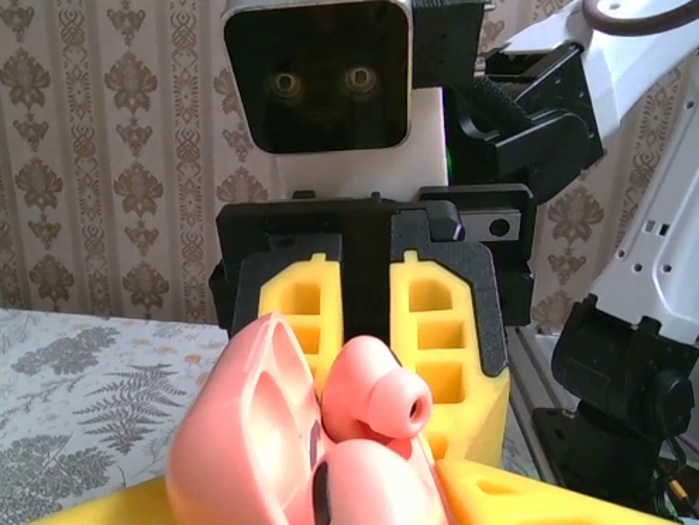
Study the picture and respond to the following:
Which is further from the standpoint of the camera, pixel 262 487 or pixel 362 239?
pixel 362 239

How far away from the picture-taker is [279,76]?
0.13 metres

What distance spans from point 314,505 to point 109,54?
73.0 centimetres

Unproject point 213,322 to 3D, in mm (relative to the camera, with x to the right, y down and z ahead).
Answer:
(-194, 86, 773)

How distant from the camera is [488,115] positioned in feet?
0.78

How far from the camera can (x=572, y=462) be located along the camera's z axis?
438 mm

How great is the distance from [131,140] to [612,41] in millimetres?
596

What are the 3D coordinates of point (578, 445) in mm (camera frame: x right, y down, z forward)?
(180, 144, 434)

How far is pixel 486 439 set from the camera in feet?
0.38

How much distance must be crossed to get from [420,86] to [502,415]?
0.08m

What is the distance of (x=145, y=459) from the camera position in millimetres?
444

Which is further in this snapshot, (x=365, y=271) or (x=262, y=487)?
(x=365, y=271)

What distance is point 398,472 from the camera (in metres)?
0.07

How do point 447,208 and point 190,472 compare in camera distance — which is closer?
point 190,472

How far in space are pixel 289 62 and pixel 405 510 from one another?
0.10 meters

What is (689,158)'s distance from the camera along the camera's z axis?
1.207 feet

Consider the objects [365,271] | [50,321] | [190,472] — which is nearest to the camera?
[190,472]

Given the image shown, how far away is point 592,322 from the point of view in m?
0.41

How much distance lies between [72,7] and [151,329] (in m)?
0.40

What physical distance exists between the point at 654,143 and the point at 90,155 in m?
0.70

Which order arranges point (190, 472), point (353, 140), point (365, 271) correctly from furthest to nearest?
1. point (365, 271)
2. point (353, 140)
3. point (190, 472)

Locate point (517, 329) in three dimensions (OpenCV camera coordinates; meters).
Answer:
(0.224, 0.090, 0.738)

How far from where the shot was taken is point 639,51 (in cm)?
28.0
